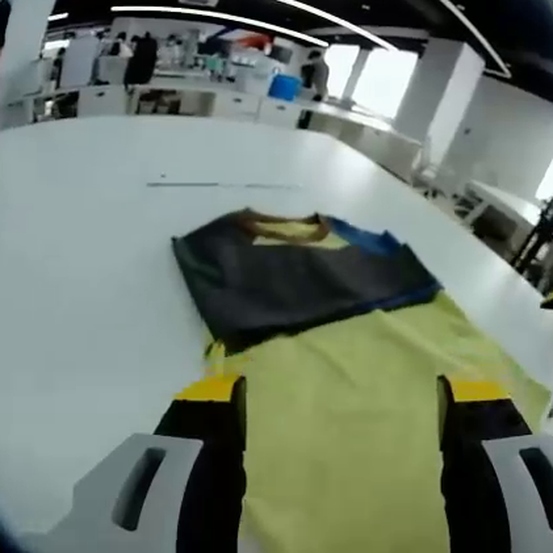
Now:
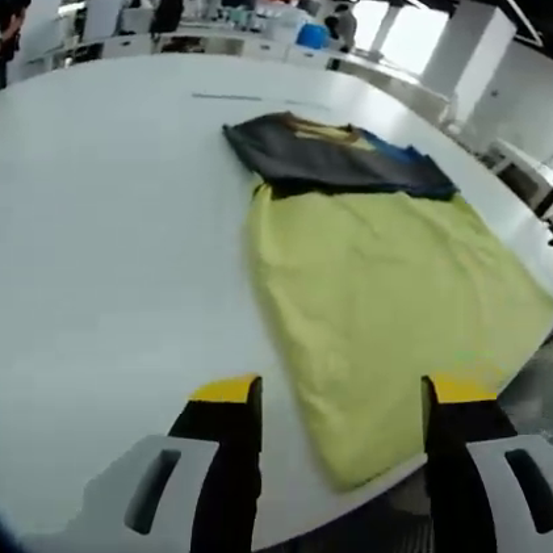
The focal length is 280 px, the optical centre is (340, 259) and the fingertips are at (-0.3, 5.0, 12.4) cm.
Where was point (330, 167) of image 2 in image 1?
[294, 294]
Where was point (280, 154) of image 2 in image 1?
[236, 284]
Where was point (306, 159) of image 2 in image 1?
[267, 287]
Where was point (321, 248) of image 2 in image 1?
[286, 421]
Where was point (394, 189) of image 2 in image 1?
[369, 309]
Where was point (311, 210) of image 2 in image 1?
[274, 361]
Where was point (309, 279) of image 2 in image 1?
[275, 464]
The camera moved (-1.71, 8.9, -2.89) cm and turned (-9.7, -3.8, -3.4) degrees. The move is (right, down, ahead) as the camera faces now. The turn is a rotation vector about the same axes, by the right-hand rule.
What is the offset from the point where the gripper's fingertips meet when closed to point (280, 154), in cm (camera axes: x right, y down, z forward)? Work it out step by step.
Same point in image 1: (236, 284)
Lens distortion: too large to triangulate
Depth ~ 28.7 cm
Right of the camera ~ -6.6 cm
Down from the camera ~ -11.6 cm
Offset = (right, down, depth) - fingertips = (-6.6, -11.6, 28.7) - (-0.3, 5.0, 12.4) = (-6.3, -16.6, 16.3) cm
Would closing now pinch that exact spot? no
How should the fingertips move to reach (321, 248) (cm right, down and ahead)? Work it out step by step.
Same point in image 1: (286, 421)
Lens distortion: too large to triangulate
Depth ~ 21.7 cm
Right of the camera = (x - centre x) * depth / focal length = (321 - 340) * 21.7 / 280 = -1.5 cm
Down from the camera = (y - centre y) * depth / focal length = (248 - 259) * 21.7 / 280 = -0.9 cm
Offset = (right, down, depth) - fingertips = (-1.5, -0.9, 21.7) - (-0.3, 5.0, 12.4) = (-1.2, -5.9, 9.3) cm
Would closing now pinch that exact spot? no
